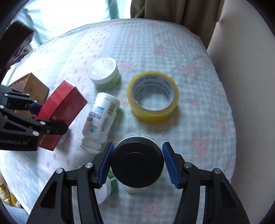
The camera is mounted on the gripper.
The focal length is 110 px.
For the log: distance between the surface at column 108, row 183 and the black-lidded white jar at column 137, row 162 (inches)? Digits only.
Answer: 3.5
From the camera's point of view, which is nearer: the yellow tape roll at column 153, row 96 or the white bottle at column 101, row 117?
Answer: white bottle
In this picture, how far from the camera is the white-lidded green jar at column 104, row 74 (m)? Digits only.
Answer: 0.206
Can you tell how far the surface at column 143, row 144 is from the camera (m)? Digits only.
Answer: 0.095
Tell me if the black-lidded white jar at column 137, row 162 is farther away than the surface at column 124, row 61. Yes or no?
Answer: no
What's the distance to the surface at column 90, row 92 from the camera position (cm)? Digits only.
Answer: 23.9
